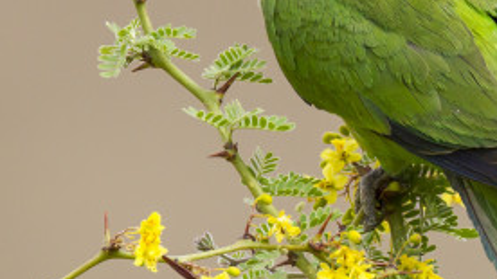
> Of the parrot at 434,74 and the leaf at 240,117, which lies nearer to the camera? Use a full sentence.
Of the parrot at 434,74 and the leaf at 240,117, the shallower in depth is the leaf.
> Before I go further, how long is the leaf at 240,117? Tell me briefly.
Physically, the leaf at 240,117 is about 3cm in length.
